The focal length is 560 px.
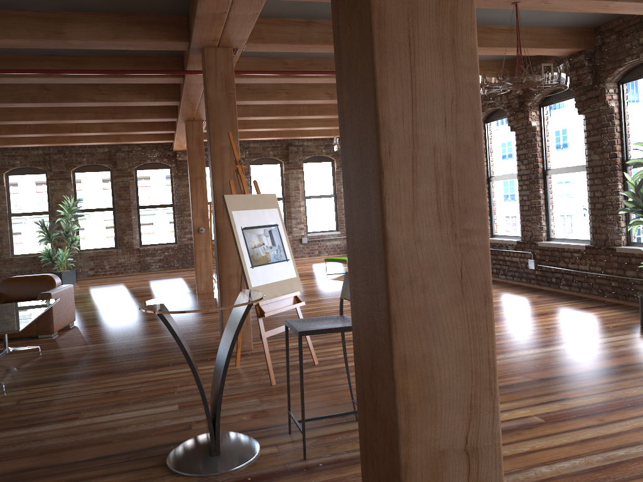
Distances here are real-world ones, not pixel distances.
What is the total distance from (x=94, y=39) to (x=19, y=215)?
991 centimetres

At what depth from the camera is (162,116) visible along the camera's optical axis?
966cm

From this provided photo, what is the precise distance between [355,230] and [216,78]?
444 cm

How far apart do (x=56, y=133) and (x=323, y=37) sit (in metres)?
6.87

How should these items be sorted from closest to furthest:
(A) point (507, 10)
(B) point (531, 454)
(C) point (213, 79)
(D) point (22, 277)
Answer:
(B) point (531, 454), (C) point (213, 79), (A) point (507, 10), (D) point (22, 277)

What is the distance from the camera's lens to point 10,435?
377 centimetres

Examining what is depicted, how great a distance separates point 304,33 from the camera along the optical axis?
5831 millimetres

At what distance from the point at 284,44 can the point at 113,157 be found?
949 cm

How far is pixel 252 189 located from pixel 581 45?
9.86 metres

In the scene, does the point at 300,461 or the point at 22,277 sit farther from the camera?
the point at 22,277

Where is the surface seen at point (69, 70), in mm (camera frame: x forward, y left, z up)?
(5955, 2699, 1550)

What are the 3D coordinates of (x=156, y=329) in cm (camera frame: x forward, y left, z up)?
(705, 210, -144)

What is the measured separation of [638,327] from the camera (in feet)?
18.3

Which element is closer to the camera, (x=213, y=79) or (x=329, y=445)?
(x=329, y=445)

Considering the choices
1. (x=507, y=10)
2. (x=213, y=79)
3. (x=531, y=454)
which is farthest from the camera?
(x=507, y=10)

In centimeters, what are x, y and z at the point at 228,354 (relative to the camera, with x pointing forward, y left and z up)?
(311, 52, -78)

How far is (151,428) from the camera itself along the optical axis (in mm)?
3724

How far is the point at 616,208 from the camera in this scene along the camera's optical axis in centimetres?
683

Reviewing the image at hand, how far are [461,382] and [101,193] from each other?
46.1ft

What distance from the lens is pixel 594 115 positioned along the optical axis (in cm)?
699

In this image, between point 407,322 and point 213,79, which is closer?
point 407,322

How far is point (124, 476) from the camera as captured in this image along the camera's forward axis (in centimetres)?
307

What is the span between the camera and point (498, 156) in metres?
9.36
